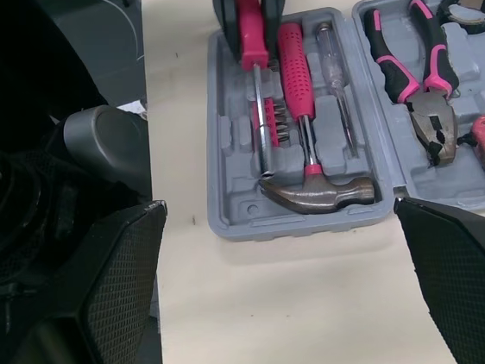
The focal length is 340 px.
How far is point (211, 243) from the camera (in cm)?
24.2
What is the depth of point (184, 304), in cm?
22.5
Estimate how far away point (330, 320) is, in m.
0.21
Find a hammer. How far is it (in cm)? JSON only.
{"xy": [318, 197], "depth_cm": 22.9}
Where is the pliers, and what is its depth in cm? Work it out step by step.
Location: (433, 118)
Opposite edges: (387, 93), (454, 72)
Apparent size = √((454 - 387)² + (93 - 72)²) = 70 px
Physical size ≈ 4.8 cm
Distance from the camera = focal length × physical size / apparent size = 340 × 4.8 / 70 = 23.3 cm
